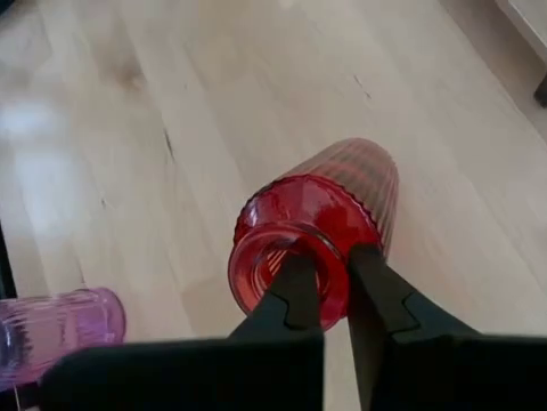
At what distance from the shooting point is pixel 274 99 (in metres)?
0.294

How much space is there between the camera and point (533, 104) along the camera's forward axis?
0.220m

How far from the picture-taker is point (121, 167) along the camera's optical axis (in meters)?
0.349

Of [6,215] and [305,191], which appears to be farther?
[6,215]

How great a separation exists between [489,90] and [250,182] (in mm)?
178

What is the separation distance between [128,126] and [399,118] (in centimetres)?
24.6

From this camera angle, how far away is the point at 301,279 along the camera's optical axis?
0.269ft

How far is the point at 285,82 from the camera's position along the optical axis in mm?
291

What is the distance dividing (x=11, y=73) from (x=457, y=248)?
0.505 meters

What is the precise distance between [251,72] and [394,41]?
0.377ft

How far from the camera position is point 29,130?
41.1cm

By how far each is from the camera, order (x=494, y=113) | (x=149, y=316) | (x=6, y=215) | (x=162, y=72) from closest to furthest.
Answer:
(x=494, y=113) → (x=149, y=316) → (x=162, y=72) → (x=6, y=215)

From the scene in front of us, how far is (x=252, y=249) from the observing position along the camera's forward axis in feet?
0.352

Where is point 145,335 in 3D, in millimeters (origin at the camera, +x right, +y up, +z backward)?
(-108, -109, -315)

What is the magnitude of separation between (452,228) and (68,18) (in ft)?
1.450

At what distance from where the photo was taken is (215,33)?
1.066ft

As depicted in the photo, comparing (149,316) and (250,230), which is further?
(149,316)

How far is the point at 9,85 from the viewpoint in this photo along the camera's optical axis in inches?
17.18

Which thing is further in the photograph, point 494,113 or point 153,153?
point 153,153

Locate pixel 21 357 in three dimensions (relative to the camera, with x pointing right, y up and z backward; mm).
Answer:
(-169, -102, -252)

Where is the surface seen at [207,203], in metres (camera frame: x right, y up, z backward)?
(-0.053, 0.001, -0.306)

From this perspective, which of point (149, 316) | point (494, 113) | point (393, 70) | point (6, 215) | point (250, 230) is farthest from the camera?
point (6, 215)

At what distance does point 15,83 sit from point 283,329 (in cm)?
50.3
